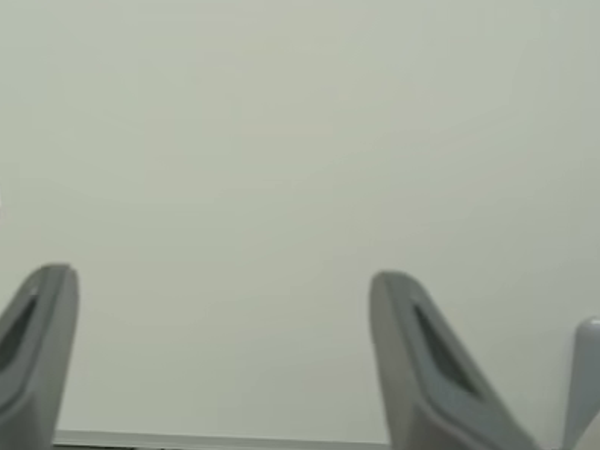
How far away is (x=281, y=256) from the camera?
2.513 feet

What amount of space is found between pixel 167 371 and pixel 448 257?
33.2 centimetres

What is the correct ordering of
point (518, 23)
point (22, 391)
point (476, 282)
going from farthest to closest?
point (476, 282) → point (518, 23) → point (22, 391)

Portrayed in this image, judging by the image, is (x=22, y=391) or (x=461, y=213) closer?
(x=22, y=391)

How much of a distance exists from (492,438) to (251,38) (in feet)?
2.122

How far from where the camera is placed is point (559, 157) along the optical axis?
28.02 inches

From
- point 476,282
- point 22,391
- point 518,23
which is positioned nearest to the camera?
point 22,391

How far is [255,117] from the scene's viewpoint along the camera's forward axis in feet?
2.351

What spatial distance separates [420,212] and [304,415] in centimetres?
26.9

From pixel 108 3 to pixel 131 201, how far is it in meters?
0.195

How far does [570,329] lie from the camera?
2.540 ft

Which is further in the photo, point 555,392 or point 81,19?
point 555,392

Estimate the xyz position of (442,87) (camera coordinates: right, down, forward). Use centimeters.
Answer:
(12.6, -12.4, 69.6)

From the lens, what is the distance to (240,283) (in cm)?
78.0

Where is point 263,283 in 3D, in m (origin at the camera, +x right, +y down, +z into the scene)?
(-0.041, 0.062, 0.778)

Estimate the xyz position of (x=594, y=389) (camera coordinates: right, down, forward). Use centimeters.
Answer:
(30.2, 17.1, 79.3)

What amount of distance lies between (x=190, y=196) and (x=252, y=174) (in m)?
0.069

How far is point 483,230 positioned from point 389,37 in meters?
0.207

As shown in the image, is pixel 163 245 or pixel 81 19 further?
pixel 163 245

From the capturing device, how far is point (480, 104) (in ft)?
2.295

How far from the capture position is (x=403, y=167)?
0.725m

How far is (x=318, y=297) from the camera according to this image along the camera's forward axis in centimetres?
78.0

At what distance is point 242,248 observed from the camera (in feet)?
2.512
